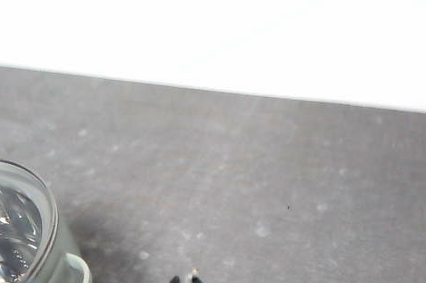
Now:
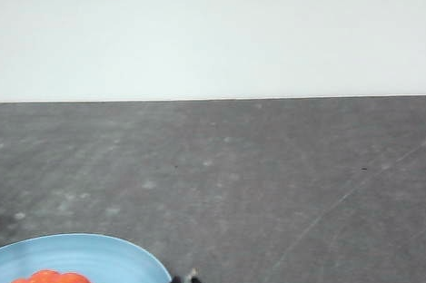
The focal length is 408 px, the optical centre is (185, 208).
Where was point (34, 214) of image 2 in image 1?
[157, 255]
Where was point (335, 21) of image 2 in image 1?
out of view
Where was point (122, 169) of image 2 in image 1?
[234, 202]
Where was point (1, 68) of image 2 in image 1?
[109, 45]
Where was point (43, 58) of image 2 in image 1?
[152, 40]
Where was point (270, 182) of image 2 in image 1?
[389, 250]
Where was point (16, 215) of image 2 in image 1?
[140, 254]
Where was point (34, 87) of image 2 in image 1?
[140, 66]
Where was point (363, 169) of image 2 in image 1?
out of view
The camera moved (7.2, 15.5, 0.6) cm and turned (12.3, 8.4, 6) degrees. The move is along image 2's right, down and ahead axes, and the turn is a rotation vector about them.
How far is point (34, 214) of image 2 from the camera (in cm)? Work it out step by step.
Same point in image 1: (157, 255)
Lens distortion: small
Corrected for the turn = (157, 255) rotated by (-12.3, -8.4, -6) degrees = (103, 356)
Disparity in y = 356 - 214 = 142 px
Pixels from centre = 356 - 208 = 148 px
Depth = (focal length · move down - pixels from centre · move ahead) / disparity = (408 · 15.5 - 148 · 0.6) / 142 = (6324 - 88.8) / 142 = 6235.2 / 142 = 43.9 cm
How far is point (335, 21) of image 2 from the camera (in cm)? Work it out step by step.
Same point in image 1: out of view, so can't triangulate
Depth ≈ 65.4 cm
